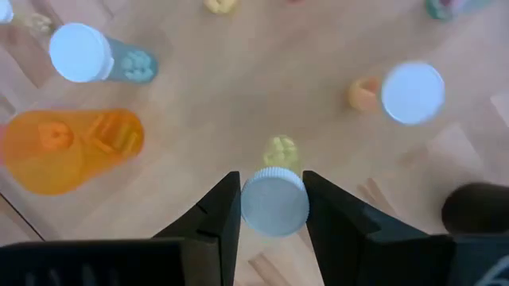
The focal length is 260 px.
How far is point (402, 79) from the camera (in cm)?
11.2
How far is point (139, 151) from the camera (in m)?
0.191
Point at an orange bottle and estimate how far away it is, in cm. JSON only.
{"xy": [64, 145], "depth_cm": 12.7}
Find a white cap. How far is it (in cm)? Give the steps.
Pixel: (274, 201)
Edges: (275, 167), (275, 236)
Apparent size = 236 − 167 = 69 px
Actual size ≈ 2.5 cm
Distance = focal length × actual size / apparent size = 260 × 2.5 / 69 = 9.4 cm
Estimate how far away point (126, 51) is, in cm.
14.7
